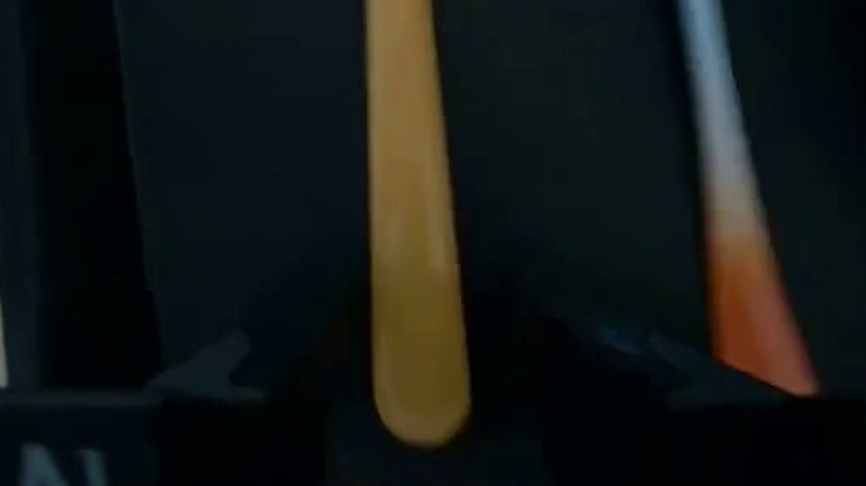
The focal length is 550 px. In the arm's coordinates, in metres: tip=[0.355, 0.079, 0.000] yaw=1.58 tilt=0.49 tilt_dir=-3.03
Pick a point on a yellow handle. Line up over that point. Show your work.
Yellow handle: at (419, 335)
Where the gripper would land: (434, 290)
Offset right in the image ≈ -0.004 m
Offset up in the image ≈ -0.008 m
Image right, in the arm's axes = (cos(yaw), sin(yaw)) = (cos(1.58), sin(1.58)) = (-0.009, 1.000)
Image up, in the arm's axes = (-sin(yaw), cos(yaw)) = (-1.000, -0.009)
Move = offset right × image right + offset up × image up = -0.004 × (-0.009, 1.000) + (-0.008) × (-1.000, -0.009) = (0.008, -0.004) m
New position = tip + move = (0.355, 0.079) + (0.008, -0.004) = (0.363, 0.075) m
Distance to move = √(0.008² + (-0.004)²) = 0.009 m
Lined up already (within 0.02 m)? 0.009 < 0.02, so yes
